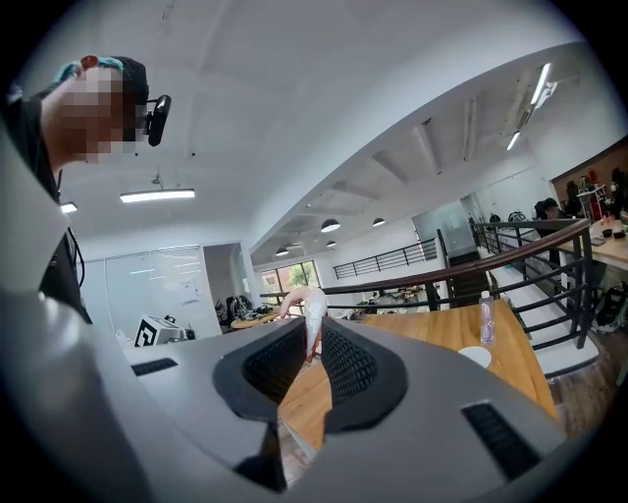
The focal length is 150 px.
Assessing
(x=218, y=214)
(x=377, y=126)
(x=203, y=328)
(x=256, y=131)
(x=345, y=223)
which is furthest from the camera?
(x=345, y=223)

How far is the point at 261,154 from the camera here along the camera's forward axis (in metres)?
2.33

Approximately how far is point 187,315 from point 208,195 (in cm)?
252.6

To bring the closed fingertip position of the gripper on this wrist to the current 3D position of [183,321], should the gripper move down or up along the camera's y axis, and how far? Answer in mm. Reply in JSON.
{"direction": "down", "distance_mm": 1234}

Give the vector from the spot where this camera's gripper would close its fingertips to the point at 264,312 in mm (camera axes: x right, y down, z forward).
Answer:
(-746, 874, 2024)

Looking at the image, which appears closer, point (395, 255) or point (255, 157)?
point (255, 157)

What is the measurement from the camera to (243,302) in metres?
2.09

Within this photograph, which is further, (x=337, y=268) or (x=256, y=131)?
(x=337, y=268)

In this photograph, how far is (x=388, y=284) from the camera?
109.9 centimetres

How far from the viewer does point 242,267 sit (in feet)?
10.35

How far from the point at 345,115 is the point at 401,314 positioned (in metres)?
1.71

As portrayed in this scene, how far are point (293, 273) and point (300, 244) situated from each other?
78.82 inches

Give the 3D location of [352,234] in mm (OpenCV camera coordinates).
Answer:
(1992, -925, 7363)

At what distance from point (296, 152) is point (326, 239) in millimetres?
5824

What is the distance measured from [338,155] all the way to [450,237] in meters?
6.28

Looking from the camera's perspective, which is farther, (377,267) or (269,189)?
(377,267)

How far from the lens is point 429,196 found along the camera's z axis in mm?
4562

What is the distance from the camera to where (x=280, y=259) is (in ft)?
20.62

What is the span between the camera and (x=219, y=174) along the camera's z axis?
2437 mm

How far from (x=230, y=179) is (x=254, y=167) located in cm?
58.7

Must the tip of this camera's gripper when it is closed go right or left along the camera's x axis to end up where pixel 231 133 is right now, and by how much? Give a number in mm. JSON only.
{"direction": "left", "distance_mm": 1251}

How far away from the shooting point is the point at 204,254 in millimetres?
2889

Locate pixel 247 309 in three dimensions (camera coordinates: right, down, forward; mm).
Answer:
(-987, 863, 2048)

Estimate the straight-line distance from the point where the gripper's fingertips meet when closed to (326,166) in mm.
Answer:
1471

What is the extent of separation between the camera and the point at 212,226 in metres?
2.78

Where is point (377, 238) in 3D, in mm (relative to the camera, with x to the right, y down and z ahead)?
(2919, -655, 6472)

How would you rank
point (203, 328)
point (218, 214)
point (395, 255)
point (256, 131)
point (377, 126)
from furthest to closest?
point (395, 255)
point (218, 214)
point (203, 328)
point (256, 131)
point (377, 126)
